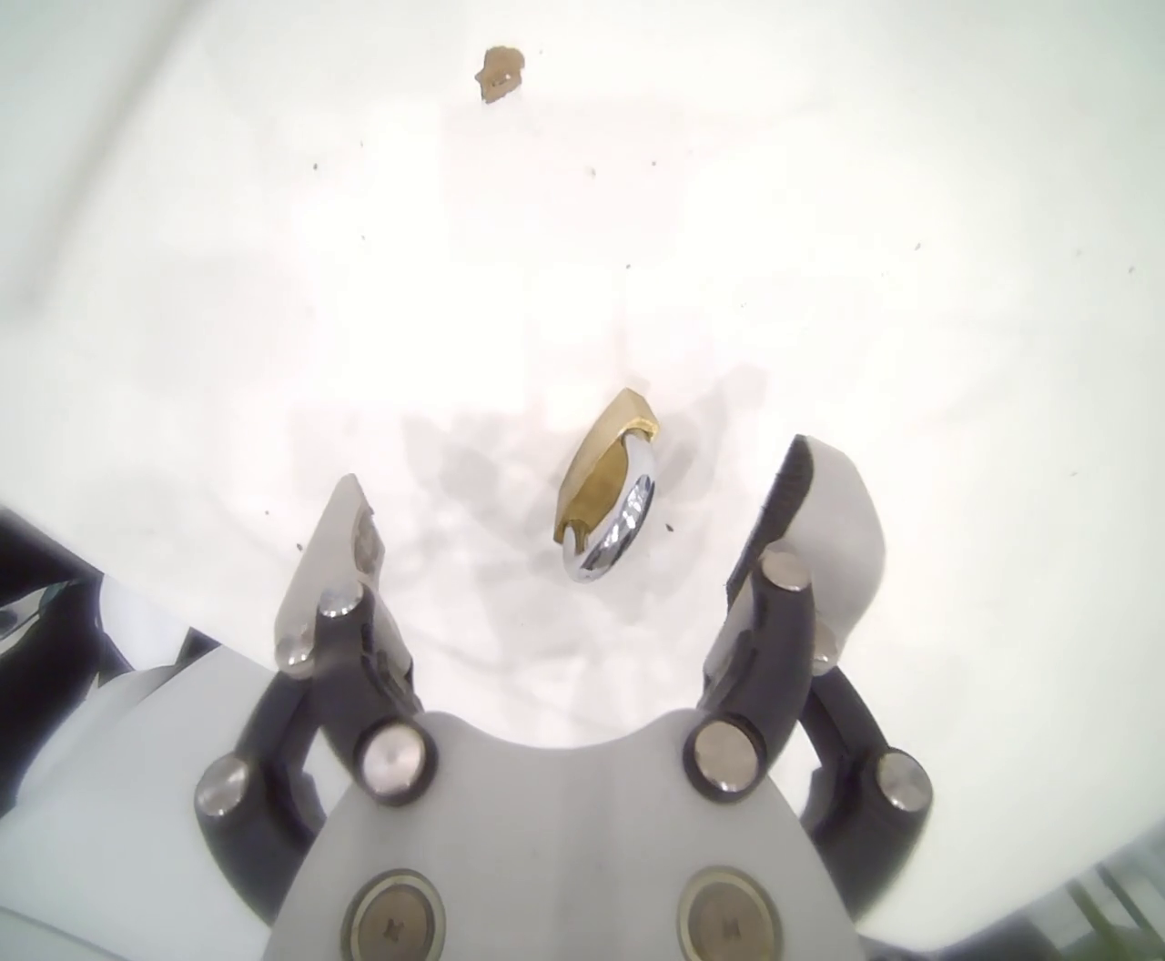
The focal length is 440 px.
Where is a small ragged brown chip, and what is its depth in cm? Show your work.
Pixel: (502, 74)
Edges: (493, 102), (504, 46)
Size in the image = √((504 − 493)² + (102 − 46)²) = 57 px
True size ≈ 1.4 cm
Distance = focal length × true size / size in the image = 440 × 1.4 / 57 = 10.8 cm
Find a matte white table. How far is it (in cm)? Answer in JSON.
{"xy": [818, 226], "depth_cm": 12.5}
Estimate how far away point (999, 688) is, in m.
0.188
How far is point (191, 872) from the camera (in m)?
0.189
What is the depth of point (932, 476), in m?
0.152
